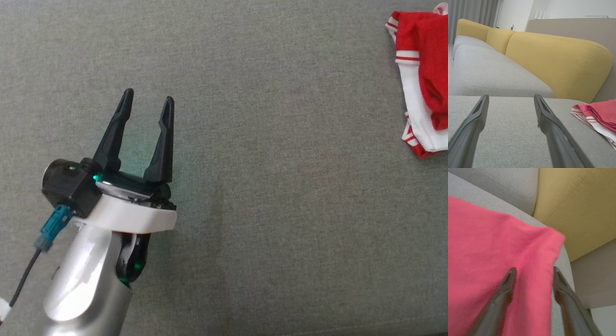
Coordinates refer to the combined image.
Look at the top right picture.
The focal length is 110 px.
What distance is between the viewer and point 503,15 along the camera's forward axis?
266.7 cm

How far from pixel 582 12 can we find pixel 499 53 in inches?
40.98

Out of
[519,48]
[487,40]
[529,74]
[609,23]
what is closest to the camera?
[529,74]

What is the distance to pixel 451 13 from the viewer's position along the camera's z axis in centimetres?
254.6

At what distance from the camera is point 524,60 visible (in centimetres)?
114.6

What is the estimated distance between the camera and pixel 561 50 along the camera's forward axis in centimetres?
82.3

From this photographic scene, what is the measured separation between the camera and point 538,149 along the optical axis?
198mm

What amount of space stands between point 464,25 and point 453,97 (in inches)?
99.89

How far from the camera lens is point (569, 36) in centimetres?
117.4

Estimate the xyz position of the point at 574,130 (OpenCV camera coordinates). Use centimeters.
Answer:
(10.3, 11.7, 30.0)

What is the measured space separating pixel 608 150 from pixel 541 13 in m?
1.947

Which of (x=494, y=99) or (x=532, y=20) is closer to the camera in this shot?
(x=494, y=99)

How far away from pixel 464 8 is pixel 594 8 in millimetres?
2944

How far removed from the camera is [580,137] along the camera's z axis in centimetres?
28.2

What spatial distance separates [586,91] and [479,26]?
7.974 ft

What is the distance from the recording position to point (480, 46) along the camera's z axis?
1.398 meters

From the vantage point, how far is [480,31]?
7.615 feet

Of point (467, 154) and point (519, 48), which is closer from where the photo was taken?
point (467, 154)

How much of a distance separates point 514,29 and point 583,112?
2.094 m

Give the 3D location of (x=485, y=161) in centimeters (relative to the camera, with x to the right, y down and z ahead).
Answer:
(-6.3, 10.7, 14.2)

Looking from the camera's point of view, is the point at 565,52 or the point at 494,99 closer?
the point at 494,99

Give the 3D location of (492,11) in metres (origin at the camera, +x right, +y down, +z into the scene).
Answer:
(-1.086, -2.018, 3.081)

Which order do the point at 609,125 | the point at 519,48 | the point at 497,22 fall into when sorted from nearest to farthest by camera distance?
the point at 609,125
the point at 519,48
the point at 497,22
